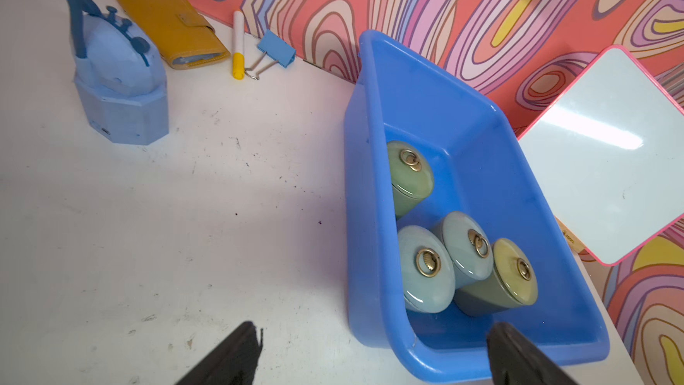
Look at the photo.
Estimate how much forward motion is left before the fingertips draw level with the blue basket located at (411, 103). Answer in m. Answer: Roughly 0.41 meters
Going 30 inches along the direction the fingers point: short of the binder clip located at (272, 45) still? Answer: No
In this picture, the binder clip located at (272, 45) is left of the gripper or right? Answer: Left
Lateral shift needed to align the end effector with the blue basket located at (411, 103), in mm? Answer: 69 millimeters to the right
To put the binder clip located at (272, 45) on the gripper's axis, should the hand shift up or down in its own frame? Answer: Up
